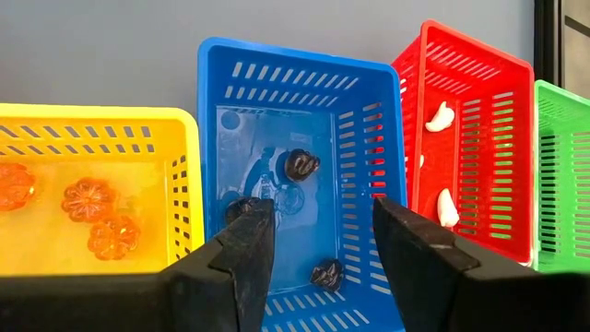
Relative to the end effector, the red basket seen at (479, 83) falls on the right.
In the gripper's frame, the red basket seen at (479, 83) sits relative to its pointing line, up or down, at 3.4 cm up.
The hand is nearer to either the yellow basket seen at (55, 124) or the blue basket seen at (295, 166), and that one is the blue basket.
